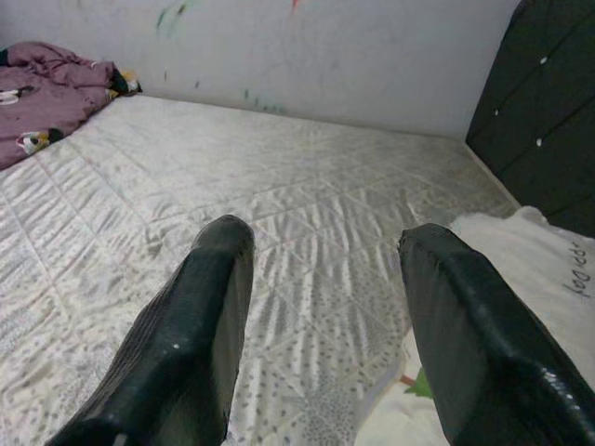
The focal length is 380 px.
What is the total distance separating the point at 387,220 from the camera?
87.2cm

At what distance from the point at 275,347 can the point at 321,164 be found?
2.095 feet

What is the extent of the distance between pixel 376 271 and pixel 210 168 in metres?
0.509

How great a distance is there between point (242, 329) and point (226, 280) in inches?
1.04

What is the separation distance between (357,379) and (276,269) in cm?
24.3

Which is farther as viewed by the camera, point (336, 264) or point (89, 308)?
point (336, 264)

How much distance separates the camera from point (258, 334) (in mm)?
565

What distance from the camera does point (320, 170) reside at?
1043 millimetres

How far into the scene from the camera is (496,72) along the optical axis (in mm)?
1205

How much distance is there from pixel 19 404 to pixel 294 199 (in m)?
0.615

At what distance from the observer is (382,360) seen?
55.5cm

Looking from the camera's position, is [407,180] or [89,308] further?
[407,180]

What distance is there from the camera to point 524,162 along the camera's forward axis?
40.08 inches

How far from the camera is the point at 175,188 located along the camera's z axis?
0.876 metres

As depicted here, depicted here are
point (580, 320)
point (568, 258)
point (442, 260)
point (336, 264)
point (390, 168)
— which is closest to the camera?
point (442, 260)

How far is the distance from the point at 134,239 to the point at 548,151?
0.980 metres

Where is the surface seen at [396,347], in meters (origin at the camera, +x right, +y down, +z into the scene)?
(0.153, 0.196, 0.578)

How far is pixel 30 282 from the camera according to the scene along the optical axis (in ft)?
1.948

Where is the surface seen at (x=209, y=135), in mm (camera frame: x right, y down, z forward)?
(-268, -262, 1155)

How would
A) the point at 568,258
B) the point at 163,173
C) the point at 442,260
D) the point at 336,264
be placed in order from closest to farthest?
the point at 442,260 → the point at 568,258 → the point at 336,264 → the point at 163,173

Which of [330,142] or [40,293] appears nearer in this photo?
[40,293]

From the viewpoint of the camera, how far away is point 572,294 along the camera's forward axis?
48.2cm

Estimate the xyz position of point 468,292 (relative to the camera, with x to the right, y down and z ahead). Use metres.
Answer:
(0.031, 0.013, 0.068)
